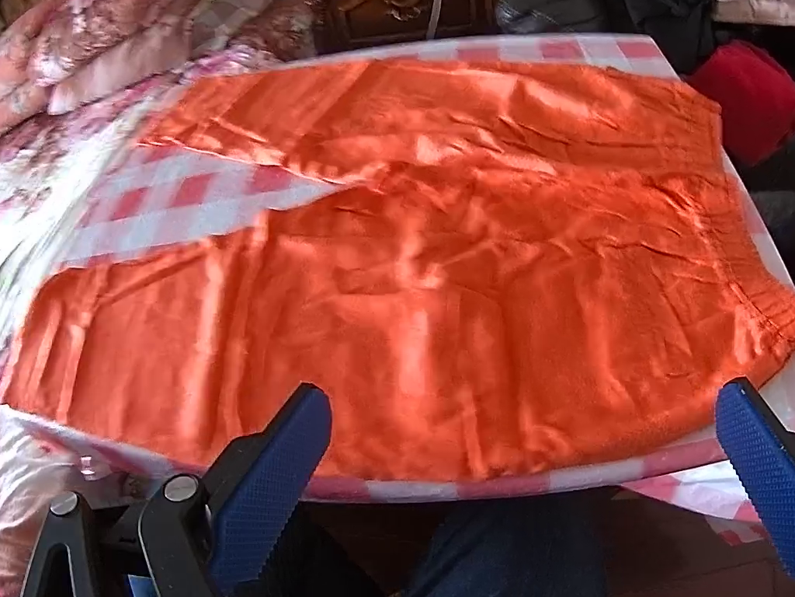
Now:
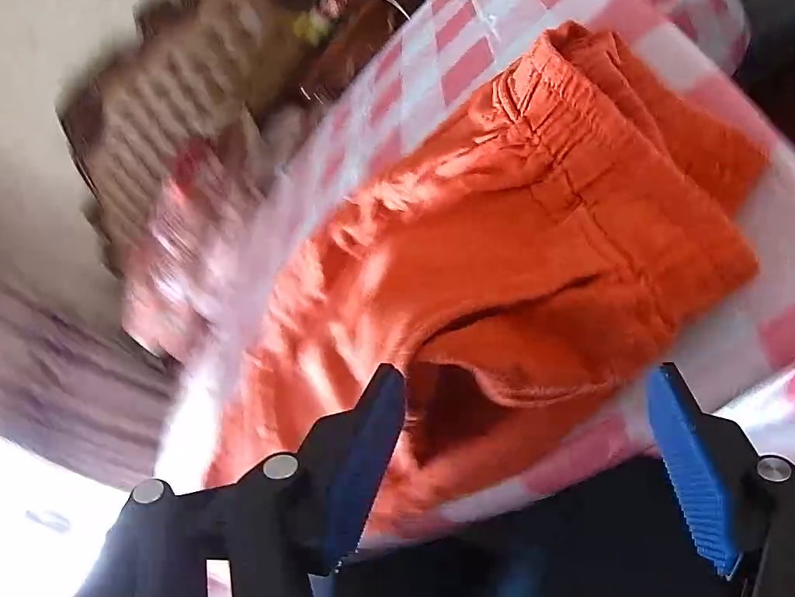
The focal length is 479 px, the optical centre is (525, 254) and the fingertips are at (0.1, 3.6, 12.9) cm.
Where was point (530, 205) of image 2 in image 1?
[714, 280]
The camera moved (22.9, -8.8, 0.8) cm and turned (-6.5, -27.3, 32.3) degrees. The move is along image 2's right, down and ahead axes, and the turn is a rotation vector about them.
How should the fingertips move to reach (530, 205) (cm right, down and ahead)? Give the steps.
Match in image 1: (714, 280)
Lens distortion: small
Corrected for the turn = (714, 280) rotated by (6.5, 27.3, -32.3) degrees = (1020, -4)
Disparity in x = 1020 − 530 = 490 px
Pixels from centre = 1020 − 525 = 495 px
Depth = (focal length × move right − pixels from centre × move ahead) / disparity = (479 × 22.9 − 495 × 0.8) / 490 = (10969.1 − 396) / 490 = 10573.1 / 490 = 21.6 cm
Right of the camera = (x − centre x) × depth / focal length = (530 − 525) × 21.6 / 479 = 0.2 cm
Down from the camera = (y − centre y) × depth / focal length = (205 − 254) × 21.6 / 479 = -2.2 cm
Offset = (right, down, depth) − fingertips = (0.2, -2.2, 21.6) − (0.1, 3.6, 12.9) = (0.1, -5.8, 8.7) cm
Would the fingertips close on that exact spot? no
